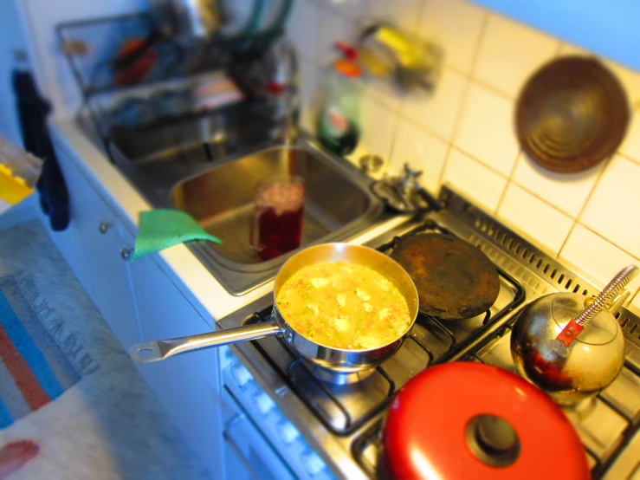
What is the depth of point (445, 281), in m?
0.939
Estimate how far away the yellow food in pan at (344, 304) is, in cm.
85.0
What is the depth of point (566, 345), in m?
0.736
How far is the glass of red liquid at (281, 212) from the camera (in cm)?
121.6
